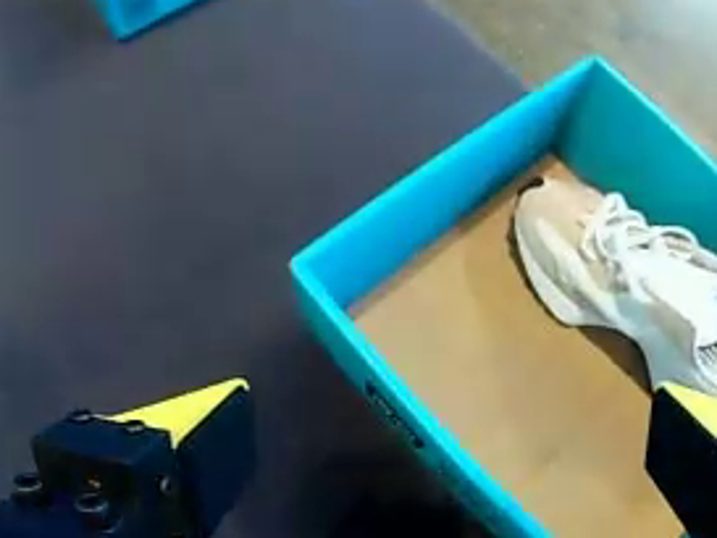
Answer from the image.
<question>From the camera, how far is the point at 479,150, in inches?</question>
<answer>15.0 inches</answer>
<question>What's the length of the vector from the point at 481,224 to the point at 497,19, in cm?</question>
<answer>144.1 centimetres</answer>
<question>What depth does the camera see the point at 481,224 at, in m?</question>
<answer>0.491 metres</answer>
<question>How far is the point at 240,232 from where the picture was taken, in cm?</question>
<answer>49.1 centimetres</answer>
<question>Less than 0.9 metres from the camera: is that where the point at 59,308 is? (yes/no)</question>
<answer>yes</answer>
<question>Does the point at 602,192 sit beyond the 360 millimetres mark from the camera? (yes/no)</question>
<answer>yes</answer>
